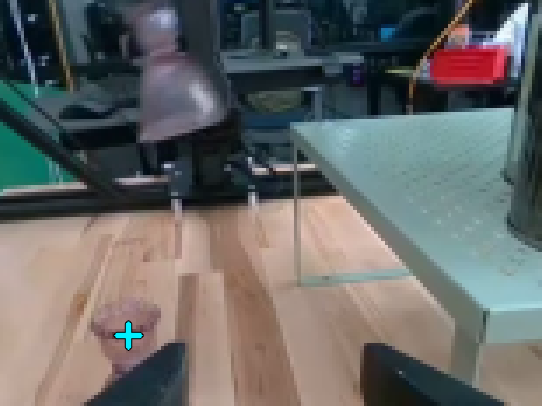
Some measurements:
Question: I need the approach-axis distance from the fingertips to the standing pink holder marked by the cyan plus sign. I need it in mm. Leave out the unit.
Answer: 150

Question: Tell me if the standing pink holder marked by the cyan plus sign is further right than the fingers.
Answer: nope

